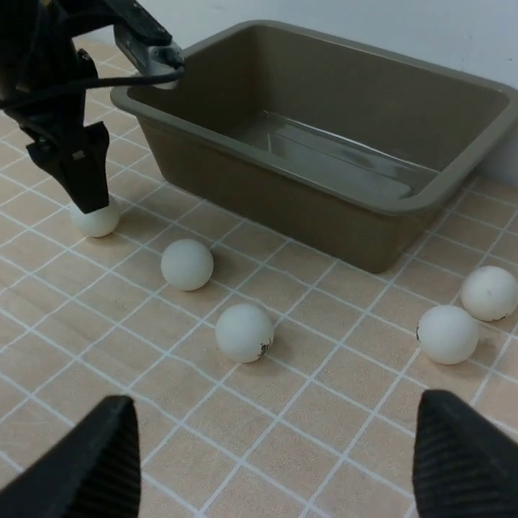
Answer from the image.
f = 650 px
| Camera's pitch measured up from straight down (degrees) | 49 |
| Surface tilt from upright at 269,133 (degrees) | 89 |
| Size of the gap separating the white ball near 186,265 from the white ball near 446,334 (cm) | 15.6 |
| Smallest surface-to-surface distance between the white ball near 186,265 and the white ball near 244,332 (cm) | 5.4 |
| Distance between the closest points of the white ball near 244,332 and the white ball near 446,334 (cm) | 9.7 |
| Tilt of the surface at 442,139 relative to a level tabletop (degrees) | 84 |
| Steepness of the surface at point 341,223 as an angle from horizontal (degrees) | 73 |
